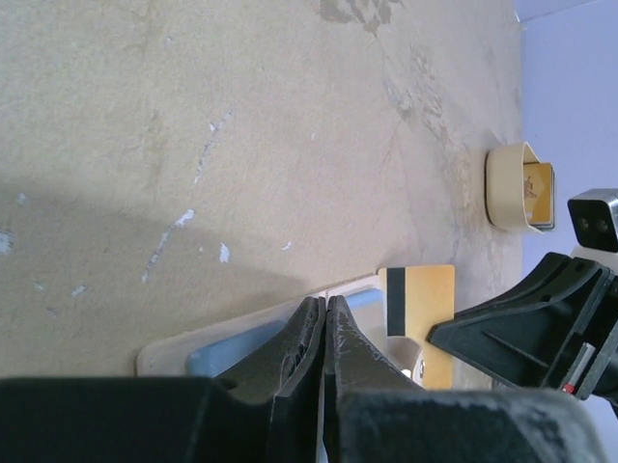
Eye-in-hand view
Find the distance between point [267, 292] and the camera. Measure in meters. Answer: Around 0.182 m.
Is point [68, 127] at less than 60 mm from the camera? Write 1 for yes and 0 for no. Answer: 0
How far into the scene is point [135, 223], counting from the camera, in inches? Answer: Around 5.4 in.
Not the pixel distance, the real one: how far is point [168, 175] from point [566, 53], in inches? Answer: Around 31.2 in.
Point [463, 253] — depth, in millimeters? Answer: Around 400 mm.
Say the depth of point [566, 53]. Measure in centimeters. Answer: Around 68.6 cm.
